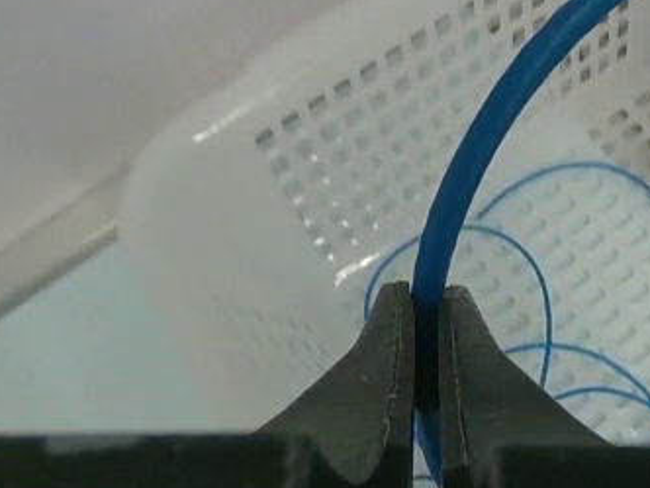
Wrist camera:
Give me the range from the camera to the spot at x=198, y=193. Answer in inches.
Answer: about 9.6in
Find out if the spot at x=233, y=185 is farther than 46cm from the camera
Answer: nope
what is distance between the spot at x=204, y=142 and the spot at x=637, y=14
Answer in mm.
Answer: about 191mm
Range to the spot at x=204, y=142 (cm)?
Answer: about 24.2cm
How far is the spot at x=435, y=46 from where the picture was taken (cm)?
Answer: about 26.5cm
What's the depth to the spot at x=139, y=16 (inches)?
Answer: about 12.2in
